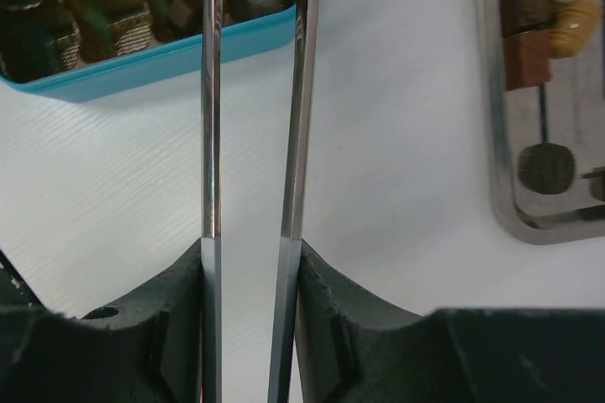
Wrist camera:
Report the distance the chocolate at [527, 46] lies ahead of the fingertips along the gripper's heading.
141 mm
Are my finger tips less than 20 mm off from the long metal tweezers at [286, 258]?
no
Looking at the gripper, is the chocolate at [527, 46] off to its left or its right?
right
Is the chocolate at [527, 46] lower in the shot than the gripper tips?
no
